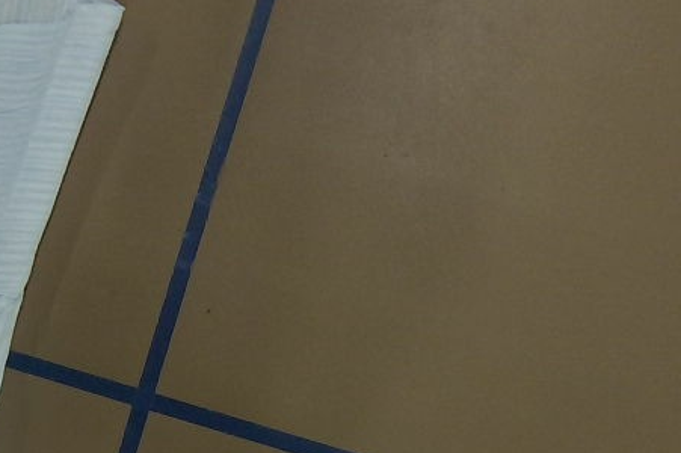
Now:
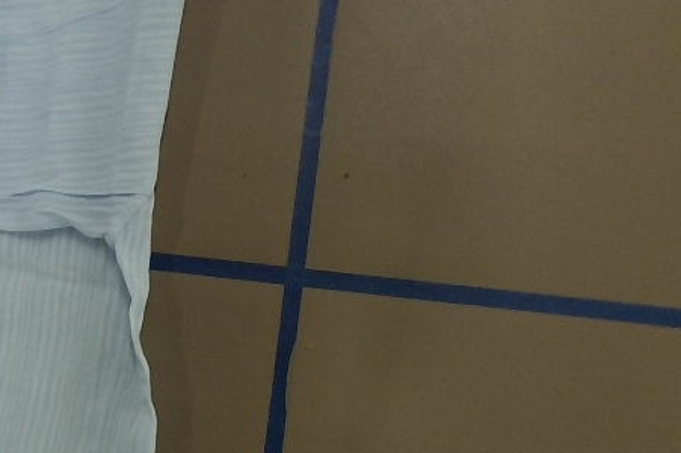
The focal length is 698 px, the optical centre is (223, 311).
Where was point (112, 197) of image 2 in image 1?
out of view
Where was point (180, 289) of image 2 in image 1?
[32, 392]
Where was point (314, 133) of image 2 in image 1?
[186, 265]
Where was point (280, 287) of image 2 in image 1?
[127, 407]
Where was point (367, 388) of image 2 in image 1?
out of view
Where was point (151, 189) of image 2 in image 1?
[19, 291]
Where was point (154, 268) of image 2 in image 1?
[11, 366]
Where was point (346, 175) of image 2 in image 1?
[208, 311]
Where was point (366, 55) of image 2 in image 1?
[246, 200]
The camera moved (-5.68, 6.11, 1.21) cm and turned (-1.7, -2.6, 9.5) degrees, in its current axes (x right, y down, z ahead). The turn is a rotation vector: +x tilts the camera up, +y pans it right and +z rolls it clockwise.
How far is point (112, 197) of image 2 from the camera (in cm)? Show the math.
Match in image 1: out of view, so can't triangulate
Estimated depth ≈ 37.3 cm
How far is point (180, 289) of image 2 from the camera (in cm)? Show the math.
Match in image 1: (32, 392)
Lens distortion: small
Corrected for the turn = (32, 392) rotated by (1.7, 2.6, -9.5) degrees = (80, 398)
Disparity in y = 398 - 289 = 109 px
Pixels from centre = 398 - 311 = 87 px
Depth = (focal length * move down - pixels from centre * move ahead) / disparity = (698 * 6.11 - 87 * 1.21) / 109 = (4264.78 - 105.27) / 109 = 4159.51 / 109 = 38.2 cm
